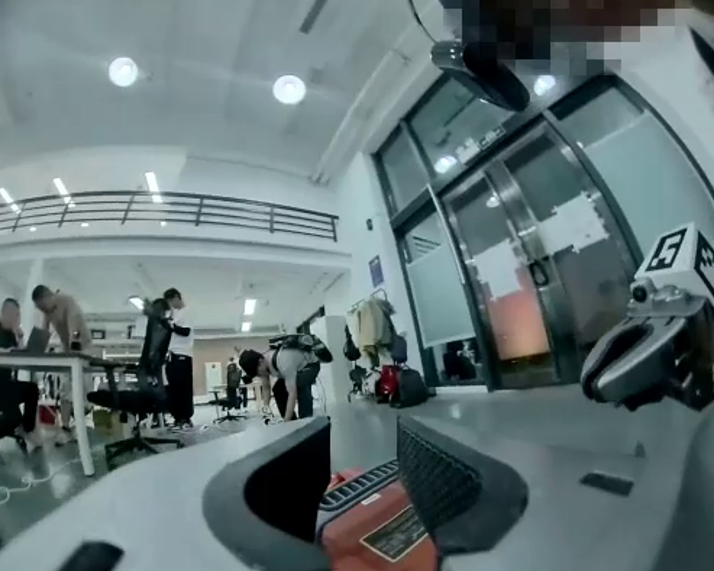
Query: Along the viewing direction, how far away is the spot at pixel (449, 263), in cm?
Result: 275.8 cm.
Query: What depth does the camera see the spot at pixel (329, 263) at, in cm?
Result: 409.0 cm.
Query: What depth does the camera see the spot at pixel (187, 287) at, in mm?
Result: 3979 mm.
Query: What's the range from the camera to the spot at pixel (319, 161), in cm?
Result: 495.9 cm.
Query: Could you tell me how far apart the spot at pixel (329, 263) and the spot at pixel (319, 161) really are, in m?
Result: 2.747 m.
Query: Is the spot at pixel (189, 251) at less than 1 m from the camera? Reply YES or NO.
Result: NO.
